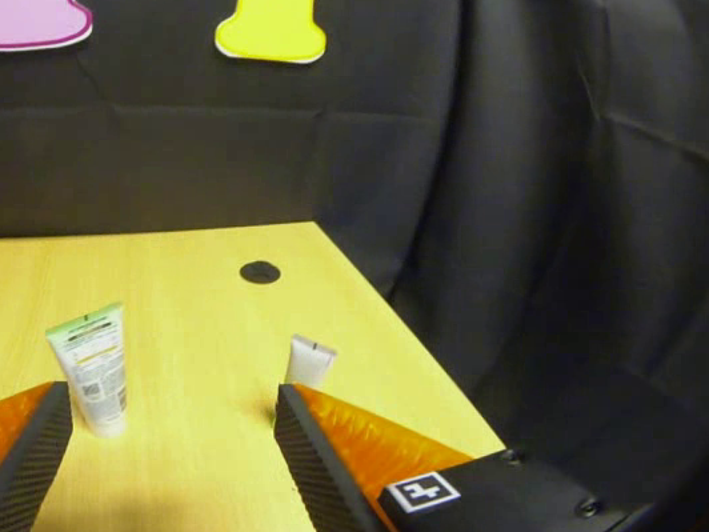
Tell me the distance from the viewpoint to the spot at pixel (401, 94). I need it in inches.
The spot at pixel (401, 94) sits about 26.1 inches away.

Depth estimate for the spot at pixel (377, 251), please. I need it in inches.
Its depth is about 33.7 inches.

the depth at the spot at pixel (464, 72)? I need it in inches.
I'd say 27.6 inches.

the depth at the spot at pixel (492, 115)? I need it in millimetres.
It's roughly 701 millimetres from the lens.

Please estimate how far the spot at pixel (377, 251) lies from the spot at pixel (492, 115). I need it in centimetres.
36.5 centimetres or so.

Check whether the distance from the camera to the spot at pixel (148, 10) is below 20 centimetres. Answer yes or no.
No

